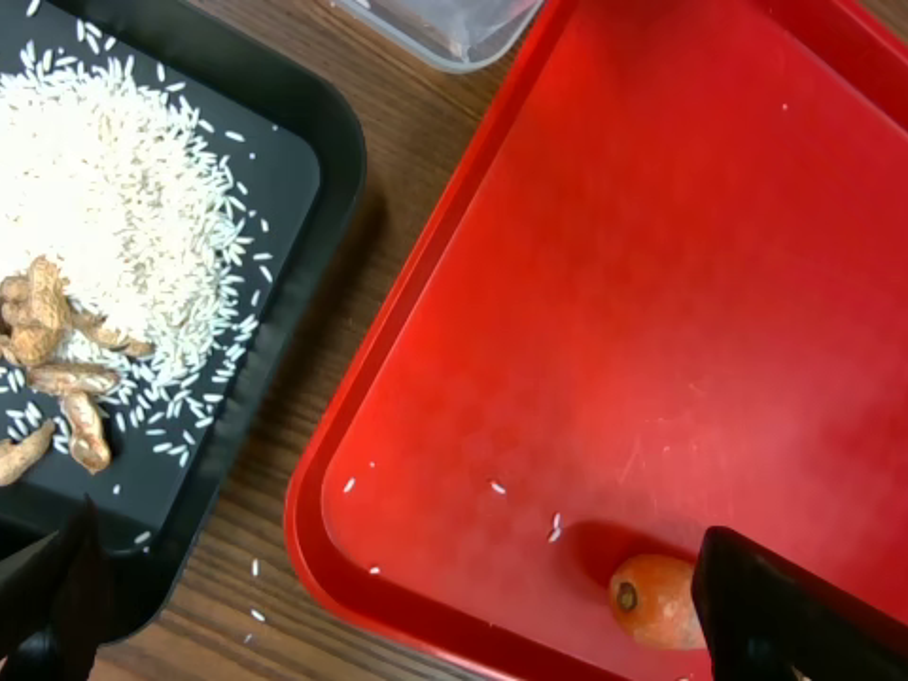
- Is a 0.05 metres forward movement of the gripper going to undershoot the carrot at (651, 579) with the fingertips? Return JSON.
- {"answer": true}
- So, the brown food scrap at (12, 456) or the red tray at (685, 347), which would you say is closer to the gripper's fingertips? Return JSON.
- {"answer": "brown food scrap"}
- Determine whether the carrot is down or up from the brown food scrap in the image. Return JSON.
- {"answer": "down"}
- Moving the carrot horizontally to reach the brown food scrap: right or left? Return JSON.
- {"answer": "left"}
